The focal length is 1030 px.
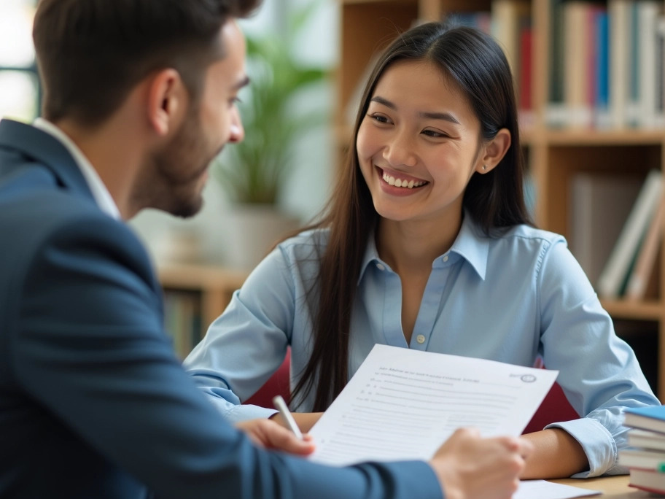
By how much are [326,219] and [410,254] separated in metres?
0.19

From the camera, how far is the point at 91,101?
3.83ft

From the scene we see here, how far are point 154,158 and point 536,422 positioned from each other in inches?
38.1

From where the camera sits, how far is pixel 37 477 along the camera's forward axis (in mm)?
1053

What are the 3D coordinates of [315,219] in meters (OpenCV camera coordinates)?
(-0.03, -0.06, 2.10)

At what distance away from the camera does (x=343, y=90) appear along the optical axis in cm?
354

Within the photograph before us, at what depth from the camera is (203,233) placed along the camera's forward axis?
433 cm

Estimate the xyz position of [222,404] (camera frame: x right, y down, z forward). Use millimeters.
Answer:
(-178, 250, 1662)

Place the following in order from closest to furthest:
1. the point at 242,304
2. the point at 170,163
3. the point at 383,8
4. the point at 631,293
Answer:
the point at 170,163
the point at 242,304
the point at 631,293
the point at 383,8

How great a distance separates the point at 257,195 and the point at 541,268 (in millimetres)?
2227

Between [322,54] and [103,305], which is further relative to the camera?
[322,54]

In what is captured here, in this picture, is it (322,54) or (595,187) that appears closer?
(595,187)

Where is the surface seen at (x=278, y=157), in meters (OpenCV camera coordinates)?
(-0.21, -0.35, 3.96)

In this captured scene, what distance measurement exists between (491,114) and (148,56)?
36.0 inches

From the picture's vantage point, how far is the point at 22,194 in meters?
1.10

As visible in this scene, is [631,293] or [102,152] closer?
[102,152]

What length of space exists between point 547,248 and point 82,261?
109cm

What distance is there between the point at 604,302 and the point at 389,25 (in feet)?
4.28

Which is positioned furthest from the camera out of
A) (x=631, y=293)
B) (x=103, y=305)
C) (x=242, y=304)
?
(x=631, y=293)

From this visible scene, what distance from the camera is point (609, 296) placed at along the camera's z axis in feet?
9.67

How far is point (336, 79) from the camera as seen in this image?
357 cm

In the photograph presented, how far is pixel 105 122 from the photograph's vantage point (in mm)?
1179

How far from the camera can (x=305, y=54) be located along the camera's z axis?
4.24m
